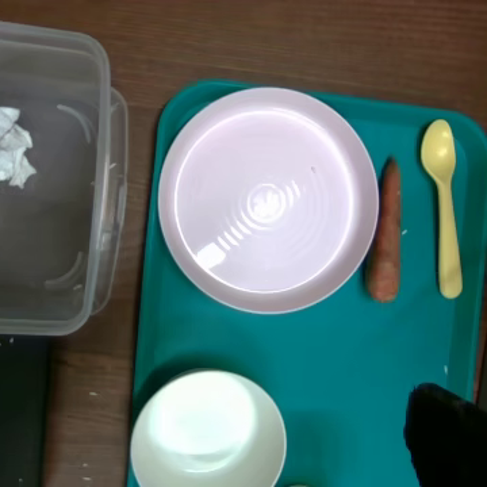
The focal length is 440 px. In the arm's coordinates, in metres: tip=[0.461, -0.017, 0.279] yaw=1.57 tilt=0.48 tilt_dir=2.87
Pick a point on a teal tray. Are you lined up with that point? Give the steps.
Teal tray: pixel (340, 356)
Spot straight below the gripper: (151, 285)
Gap right in the image ≈ 0.169 m
Gap up in the image ≈ -0.065 m
Image right, in the arm's axes = (cos(yaw), sin(yaw)) = (cos(1.57), sin(1.57)) = (0.001, 1.000)
Image up, in the arm's axes = (-sin(yaw), cos(yaw)) = (-1.000, 0.001)
Move = gap right × image right + gap up × image up = 0.169 × (0.001, 1.000) + (-0.065) × (-1.000, 0.001) = (0.065, 0.169) m
New position = tip + move = (0.461, -0.017) + (0.065, 0.169) = (0.526, 0.152) m
Length of the move = √(0.065² + 0.169²) = 0.181 m
Lined up (within 0.02 m)? 0.181 ≥ 0.02, so no
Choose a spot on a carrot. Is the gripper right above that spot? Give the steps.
Carrot: pixel (384, 263)
Spot straight below the gripper: (151, 285)
Gap right in the image ≈ 0.196 m
Gap up in the image ≈ 0.020 m
Image right, in the arm's axes = (cos(yaw), sin(yaw)) = (cos(1.57), sin(1.57)) = (0.001, 1.000)
Image up, in the arm's axes = (-sin(yaw), cos(yaw)) = (-1.000, 0.001)
Move = gap right × image right + gap up × image up = 0.196 × (0.001, 1.000) + 0.020 × (-1.000, 0.001) = (-0.020, 0.196) m
New position = tip + move = (0.461, -0.017) + (-0.020, 0.196) = (0.441, 0.179) m
Length of the move = √((-0.020)² + 0.196²) = 0.197 m
Lined up (within 0.02 m)? 0.197 ≥ 0.02, so no
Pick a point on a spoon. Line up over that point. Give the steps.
Spoon: pixel (436, 149)
Spot straight below the gripper: (151, 285)
Gap right in the image ≈ 0.249 m
Gap up in the image ≈ 0.120 m
Image right, in the arm's axes = (cos(yaw), sin(yaw)) = (cos(1.57), sin(1.57)) = (0.001, 1.000)
Image up, in the arm's axes = (-sin(yaw), cos(yaw)) = (-1.000, 0.001)
Move = gap right × image right + gap up × image up = 0.249 × (0.001, 1.000) + 0.120 × (-1.000, 0.001) = (-0.120, 0.249) m
New position = tip + move = (0.461, -0.017) + (-0.120, 0.249) = (0.341, 0.232) m
Length of the move = √((-0.120)² + 0.249²) = 0.276 m
Already lined up (within 0.02 m)? 0.276 ≥ 0.02, so no
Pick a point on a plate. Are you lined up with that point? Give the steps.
Plate: pixel (268, 187)
Spot straight below the gripper: (151, 285)
Gap right in the image ≈ 0.100 m
Gap up in the image ≈ 0.084 m
Image right, in the arm's axes = (cos(yaw), sin(yaw)) = (cos(1.57), sin(1.57)) = (0.001, 1.000)
Image up, in the arm's axes = (-sin(yaw), cos(yaw)) = (-1.000, 0.001)
Move = gap right × image right + gap up × image up = 0.100 × (0.001, 1.000) + 0.084 × (-1.000, 0.001) = (-0.084, 0.100) m
New position = tip + move = (0.461, -0.017) + (-0.084, 0.100) = (0.377, 0.083) m
Length of the move = √((-0.084)² + 0.100²) = 0.131 m
Lined up (within 0.02 m)? 0.131 ≥ 0.02, so no
